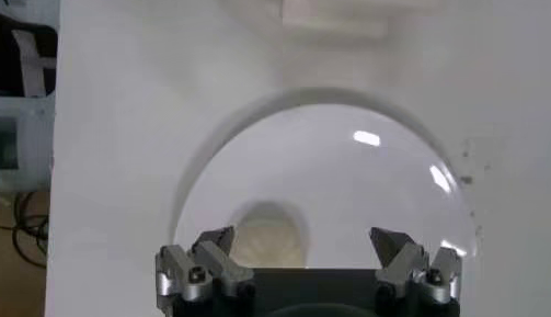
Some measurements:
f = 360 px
Question: Which is at less depth: the bun at [267, 240] or the spot at [6, 137]?
Answer: the bun at [267, 240]

Question: how far between the bun at [267, 240] and the plate at [392, 178]
Answer: 6.1 in

Question: From this vantage point, how far off is the plate at [392, 178]?
Answer: 15.5 in

Question: how about the spot at [518, 4], is it farther than 40 in from the camera
(yes/no)
Answer: no

